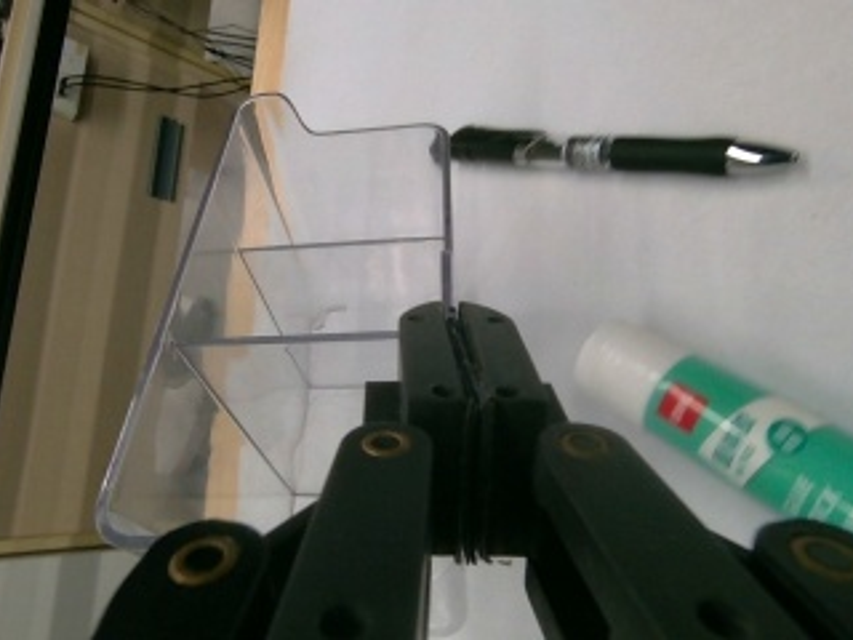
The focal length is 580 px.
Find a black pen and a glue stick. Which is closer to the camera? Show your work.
Black pen: pixel (710, 156), depth: about 16.9 cm
Glue stick: pixel (806, 468), depth: about 12.7 cm
Comparison: 12.7 < 16.9
Closer to the camera: glue stick
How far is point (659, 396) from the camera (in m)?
0.154
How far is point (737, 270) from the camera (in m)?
0.167
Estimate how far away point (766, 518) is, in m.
0.151
